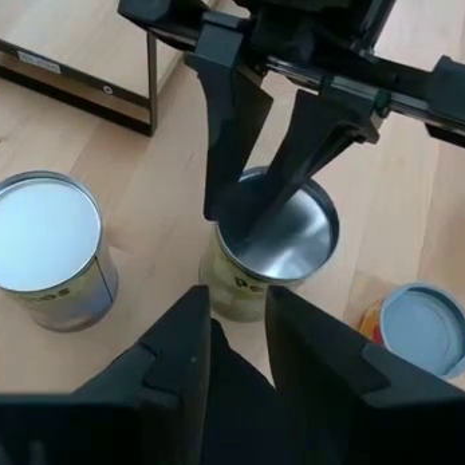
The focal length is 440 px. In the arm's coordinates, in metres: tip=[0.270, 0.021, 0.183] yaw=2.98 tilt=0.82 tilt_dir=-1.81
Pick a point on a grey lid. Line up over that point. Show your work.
Grey lid: pixel (426, 327)
Spot straight below the gripper: (187, 403)
Error right in the image: about 0.158 m
Error up in the image: about 0.046 m
Image right, in the arm's axes = (cos(yaw), sin(yaw)) = (cos(2.98), sin(2.98)) = (-0.987, 0.161)
Image up, in the arm's axes = (-sin(yaw), cos(yaw)) = (-0.161, -0.987)
Move = error right * image right + error up * image up = 0.158 * (-0.987, 0.161) + 0.046 * (-0.161, -0.987) = (-0.163, -0.020) m
Goal = tip + move = (0.270, 0.021) + (-0.163, -0.020) = (0.107, 0.001) m
Distance to move = sqrt((-0.163)^2 + (-0.020)^2) = 0.164 m
Lined up already (within 0.02 m)? 0.164 >= 0.02, so no
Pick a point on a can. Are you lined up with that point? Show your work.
Can: pixel (35, 240)
Spot straight below the gripper: (187, 403)
Error right in the image: about -0.085 m
Error up in the image: about 0.066 m
Image right, in the arm's axes = (cos(yaw), sin(yaw)) = (cos(2.98), sin(2.98)) = (-0.987, 0.161)
Image up, in the arm's axes = (-sin(yaw), cos(yaw)) = (-0.161, -0.987)
Move = error right * image right + error up * image up = -0.085 * (-0.987, 0.161) + 0.066 * (-0.161, -0.987) = (0.073, -0.079) m
Goal = tip + move = (0.270, 0.021) + (0.073, -0.079) = (0.343, -0.058) m
Distance to move = sqrt(0.073^2 + (-0.079)^2) = 0.108 m
Lined up (within 0.02 m)? 0.108 >= 0.02, so no
